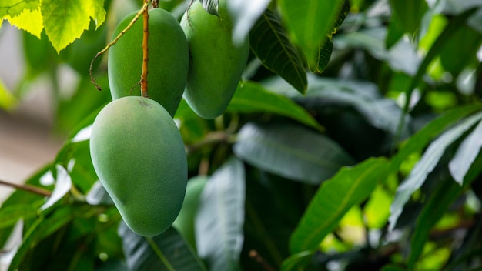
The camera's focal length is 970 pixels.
Along its longest axis, how long is the green mango near 140,162? Tell me briefly.
Answer: Best guess, 0.122 m.
Work out how far the green mango near 140,162 is from the camera's viewpoint. Tell me briefly.
Answer: Somewhere near 0.840 m.
How wide should I open the fingers to get around the green mango near 140,162? Tell me briefly.
Answer: I'd estimate 0.078 m.
